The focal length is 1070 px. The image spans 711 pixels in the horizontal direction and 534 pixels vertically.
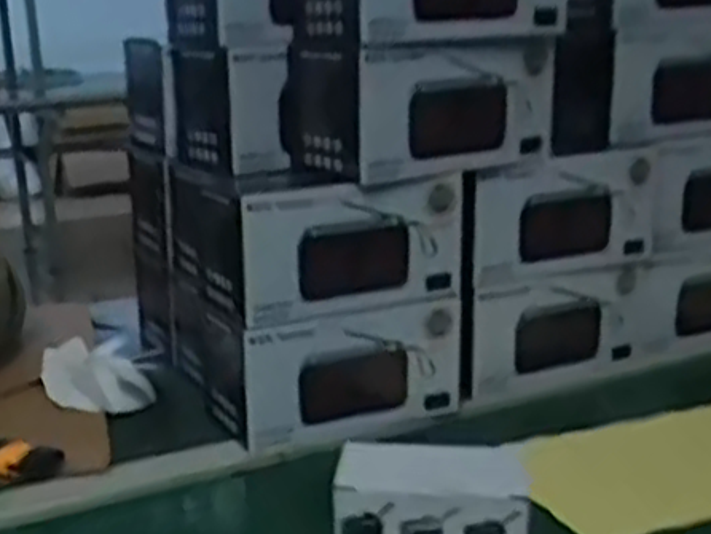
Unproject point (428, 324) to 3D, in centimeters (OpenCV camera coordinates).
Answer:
(6.1, 4.9, 91.0)

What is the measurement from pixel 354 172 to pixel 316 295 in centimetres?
10.1

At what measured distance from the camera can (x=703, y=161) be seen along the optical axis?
1108 millimetres

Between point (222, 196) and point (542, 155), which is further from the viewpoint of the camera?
point (542, 155)

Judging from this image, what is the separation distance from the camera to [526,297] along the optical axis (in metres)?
0.961

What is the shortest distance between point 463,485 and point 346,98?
1.252 feet

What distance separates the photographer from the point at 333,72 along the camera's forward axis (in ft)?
2.791

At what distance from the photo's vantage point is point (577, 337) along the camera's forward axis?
1014mm

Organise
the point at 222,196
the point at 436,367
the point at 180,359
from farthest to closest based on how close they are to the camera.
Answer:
the point at 180,359 > the point at 436,367 > the point at 222,196

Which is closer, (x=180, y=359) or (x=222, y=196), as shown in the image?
(x=222, y=196)

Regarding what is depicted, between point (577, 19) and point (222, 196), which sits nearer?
point (222, 196)

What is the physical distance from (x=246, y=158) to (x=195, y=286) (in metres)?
0.128

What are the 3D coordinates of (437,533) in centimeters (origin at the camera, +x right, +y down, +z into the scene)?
(4.2, 13.4, 54.0)

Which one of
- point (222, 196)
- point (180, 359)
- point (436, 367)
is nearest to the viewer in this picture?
point (222, 196)

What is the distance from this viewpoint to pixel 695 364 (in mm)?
1136

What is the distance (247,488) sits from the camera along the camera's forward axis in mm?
898

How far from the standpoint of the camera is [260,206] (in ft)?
2.651

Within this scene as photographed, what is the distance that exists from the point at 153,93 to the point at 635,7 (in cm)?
44.3

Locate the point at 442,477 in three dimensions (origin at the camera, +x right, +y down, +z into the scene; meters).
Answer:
(0.046, 0.111, 0.564)

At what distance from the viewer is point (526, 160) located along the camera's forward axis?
0.933 m

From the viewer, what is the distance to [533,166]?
3.075ft

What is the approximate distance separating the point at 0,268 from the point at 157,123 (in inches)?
8.20

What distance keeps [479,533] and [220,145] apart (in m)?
0.463
